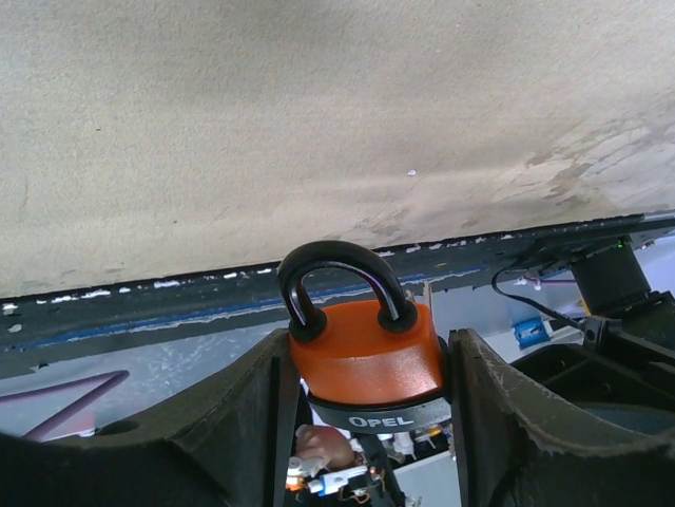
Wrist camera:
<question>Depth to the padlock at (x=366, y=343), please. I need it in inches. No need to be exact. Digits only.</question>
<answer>5</answer>
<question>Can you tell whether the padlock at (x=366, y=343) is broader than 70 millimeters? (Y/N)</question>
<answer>N</answer>
